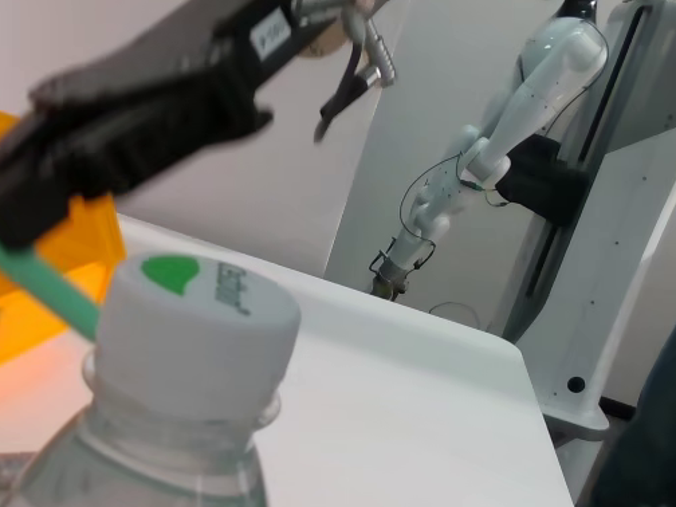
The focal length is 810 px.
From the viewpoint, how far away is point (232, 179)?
845 millimetres

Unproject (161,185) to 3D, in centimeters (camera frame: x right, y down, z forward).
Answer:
(-18.2, -7.0, 85.3)

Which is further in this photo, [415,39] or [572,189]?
[415,39]

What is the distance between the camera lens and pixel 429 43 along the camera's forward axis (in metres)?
2.539

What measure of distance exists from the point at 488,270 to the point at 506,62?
646 millimetres

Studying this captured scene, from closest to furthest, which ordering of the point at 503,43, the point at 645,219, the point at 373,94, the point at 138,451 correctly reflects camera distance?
the point at 138,451 → the point at 373,94 → the point at 645,219 → the point at 503,43

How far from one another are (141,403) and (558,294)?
2.018 m

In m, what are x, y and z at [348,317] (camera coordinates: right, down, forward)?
(0.009, 0.055, 0.706)

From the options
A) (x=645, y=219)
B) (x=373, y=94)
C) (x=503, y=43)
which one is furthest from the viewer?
(x=503, y=43)

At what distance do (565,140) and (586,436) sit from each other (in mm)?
761

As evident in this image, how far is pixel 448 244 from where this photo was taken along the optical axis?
100.63 inches

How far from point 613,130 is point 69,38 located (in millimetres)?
1458

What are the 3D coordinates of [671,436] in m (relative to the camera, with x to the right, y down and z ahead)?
(0.540, 0.297, 1.321)

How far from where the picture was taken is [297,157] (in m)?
0.835

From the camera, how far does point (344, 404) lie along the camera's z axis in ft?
1.758

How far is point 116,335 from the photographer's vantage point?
0.128m

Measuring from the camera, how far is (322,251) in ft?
2.823

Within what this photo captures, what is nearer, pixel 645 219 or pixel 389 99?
pixel 645 219

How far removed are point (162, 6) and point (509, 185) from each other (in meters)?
1.386

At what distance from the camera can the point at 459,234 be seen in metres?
2.544

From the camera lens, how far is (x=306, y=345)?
61.6 cm

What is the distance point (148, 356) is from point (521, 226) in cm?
246.3

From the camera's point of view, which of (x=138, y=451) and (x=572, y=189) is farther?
(x=572, y=189)
